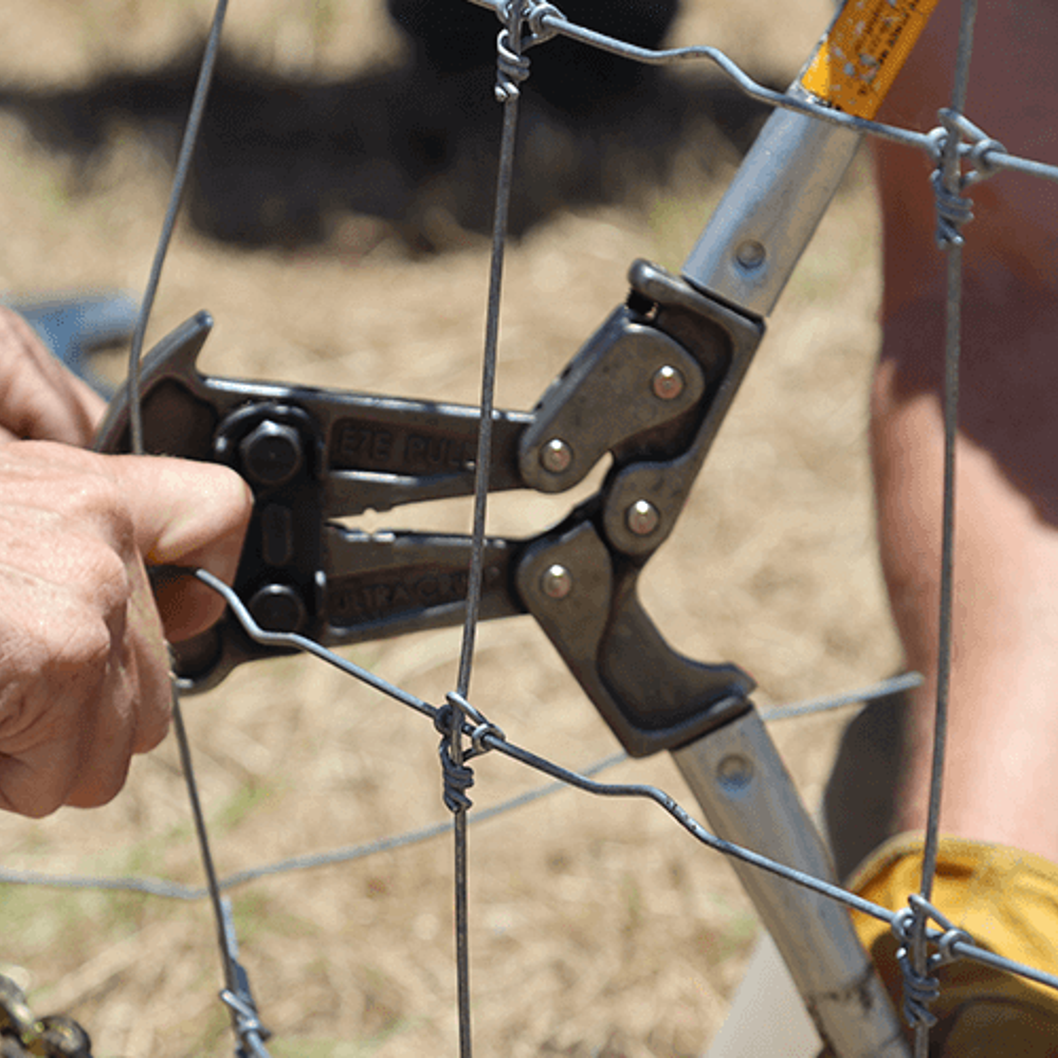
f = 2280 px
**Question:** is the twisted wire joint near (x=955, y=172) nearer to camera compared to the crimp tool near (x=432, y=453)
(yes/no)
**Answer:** Yes.

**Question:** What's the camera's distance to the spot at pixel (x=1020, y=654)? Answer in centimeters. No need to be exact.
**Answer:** The depth is 72 centimeters.

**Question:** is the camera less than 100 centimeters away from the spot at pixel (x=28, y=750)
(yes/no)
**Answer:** Yes.

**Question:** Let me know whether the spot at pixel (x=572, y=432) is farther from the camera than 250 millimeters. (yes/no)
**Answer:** Yes.

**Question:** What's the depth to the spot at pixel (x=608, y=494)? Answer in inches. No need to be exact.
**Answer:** The spot at pixel (x=608, y=494) sits about 22 inches away.

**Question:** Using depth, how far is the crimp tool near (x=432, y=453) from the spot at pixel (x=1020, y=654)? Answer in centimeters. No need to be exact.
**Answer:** Roughly 24 centimeters.

